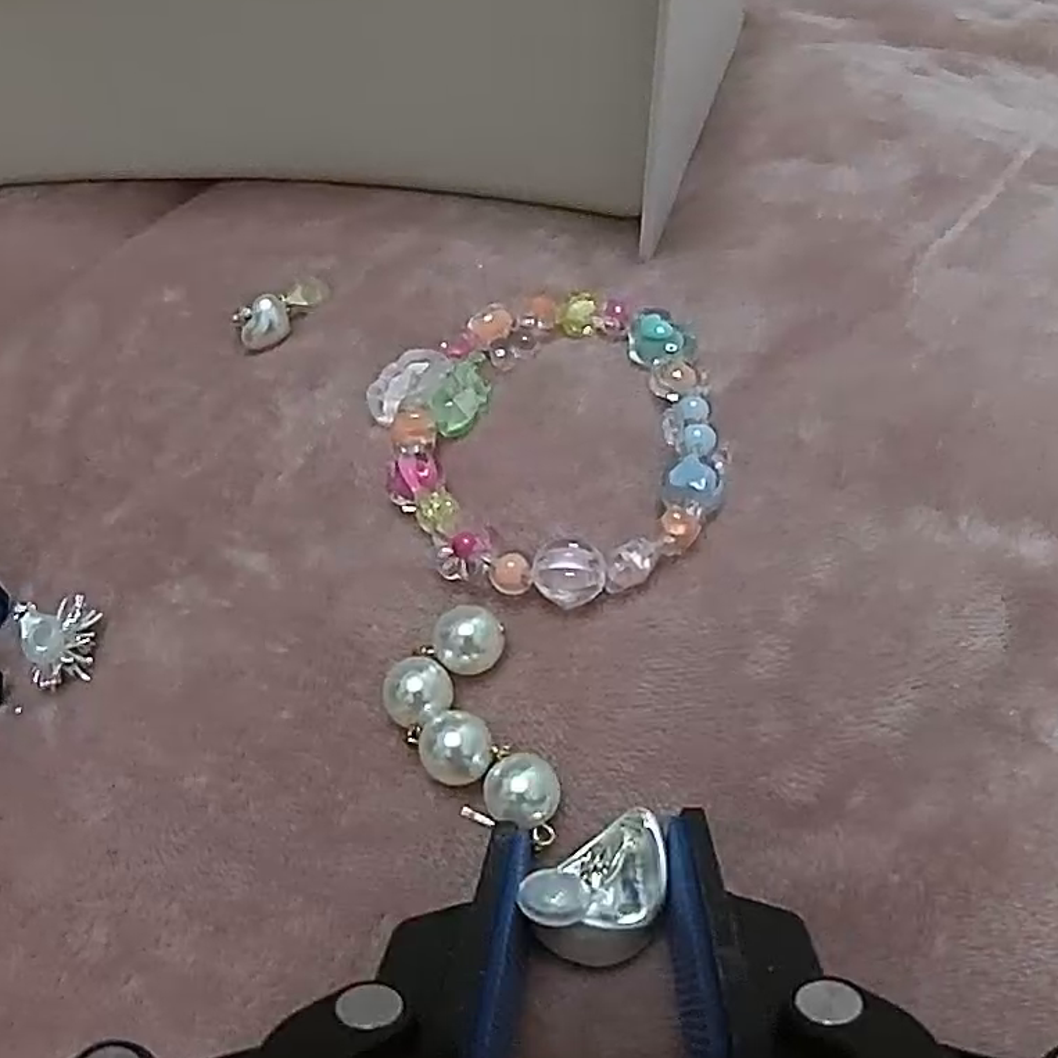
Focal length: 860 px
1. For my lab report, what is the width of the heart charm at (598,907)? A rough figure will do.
2cm
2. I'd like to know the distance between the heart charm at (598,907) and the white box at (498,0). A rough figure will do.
19cm
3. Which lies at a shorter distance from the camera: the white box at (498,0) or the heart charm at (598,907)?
the heart charm
